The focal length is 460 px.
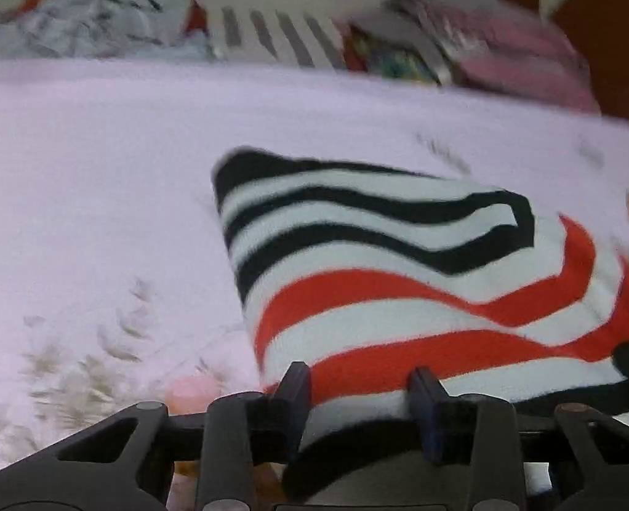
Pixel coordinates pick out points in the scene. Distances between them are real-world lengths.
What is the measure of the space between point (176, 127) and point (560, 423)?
1.074ft

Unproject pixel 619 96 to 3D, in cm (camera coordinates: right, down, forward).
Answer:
(91.2, -49.8, 111.7)

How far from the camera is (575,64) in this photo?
39.53 inches

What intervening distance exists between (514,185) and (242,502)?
378 millimetres

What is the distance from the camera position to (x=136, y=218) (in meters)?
0.260

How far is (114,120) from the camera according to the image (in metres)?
0.329

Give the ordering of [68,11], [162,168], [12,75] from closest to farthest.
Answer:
[162,168] → [12,75] → [68,11]

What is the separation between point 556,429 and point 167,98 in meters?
0.373

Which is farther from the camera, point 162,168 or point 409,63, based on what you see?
point 409,63

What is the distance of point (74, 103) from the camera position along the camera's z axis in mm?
338

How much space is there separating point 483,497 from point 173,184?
0.882 ft

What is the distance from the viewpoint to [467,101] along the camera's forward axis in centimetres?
48.0

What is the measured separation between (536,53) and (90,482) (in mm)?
1183

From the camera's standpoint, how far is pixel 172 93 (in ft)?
1.218

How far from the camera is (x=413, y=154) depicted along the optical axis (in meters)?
0.374

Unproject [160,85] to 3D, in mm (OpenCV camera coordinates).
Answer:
(-140, -151, 378)

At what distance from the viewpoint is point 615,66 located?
111.8 centimetres

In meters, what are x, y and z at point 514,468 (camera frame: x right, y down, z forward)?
(0.034, 0.037, 0.069)

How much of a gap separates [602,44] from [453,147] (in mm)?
1236

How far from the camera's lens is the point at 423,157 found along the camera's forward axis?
1.225 feet

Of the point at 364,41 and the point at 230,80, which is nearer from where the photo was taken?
the point at 230,80

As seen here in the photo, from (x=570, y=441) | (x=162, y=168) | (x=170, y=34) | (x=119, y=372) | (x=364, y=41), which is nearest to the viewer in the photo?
(x=570, y=441)

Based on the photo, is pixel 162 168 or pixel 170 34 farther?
pixel 170 34
